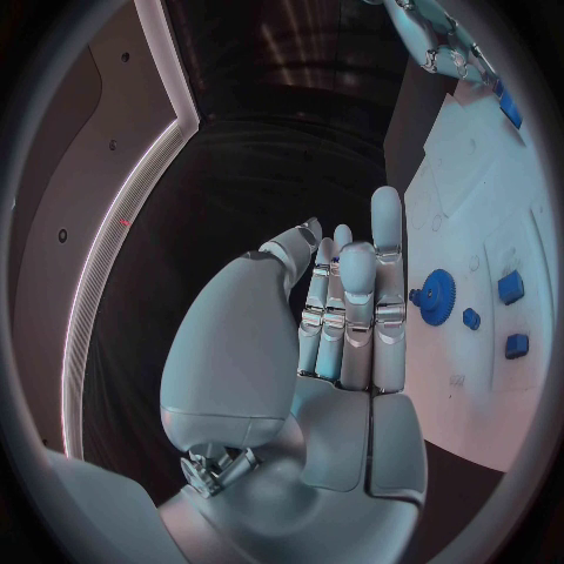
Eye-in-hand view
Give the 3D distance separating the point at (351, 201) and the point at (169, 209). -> About 1.097 metres, straight-line.
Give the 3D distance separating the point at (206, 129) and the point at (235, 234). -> About 1.139 metres, straight-line.
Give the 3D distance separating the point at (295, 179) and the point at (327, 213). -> About 0.245 metres, straight-line.
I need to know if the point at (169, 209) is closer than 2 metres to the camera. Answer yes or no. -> Yes.
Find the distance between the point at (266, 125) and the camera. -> Close to 0.998 metres.
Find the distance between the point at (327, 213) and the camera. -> Maybe 0.708 metres.
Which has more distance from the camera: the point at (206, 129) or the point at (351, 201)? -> The point at (206, 129) is further away.
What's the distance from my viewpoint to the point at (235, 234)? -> That's 0.729 metres.
